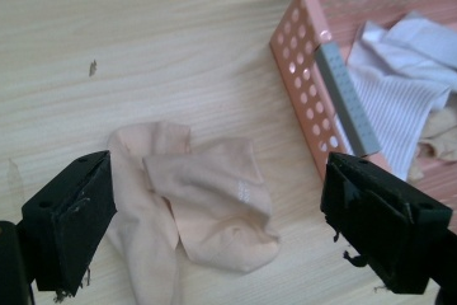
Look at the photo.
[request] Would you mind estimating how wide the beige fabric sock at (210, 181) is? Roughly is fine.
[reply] 8 cm
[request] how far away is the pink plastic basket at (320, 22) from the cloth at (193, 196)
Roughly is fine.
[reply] 15 cm
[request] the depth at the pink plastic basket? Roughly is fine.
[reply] 19 cm
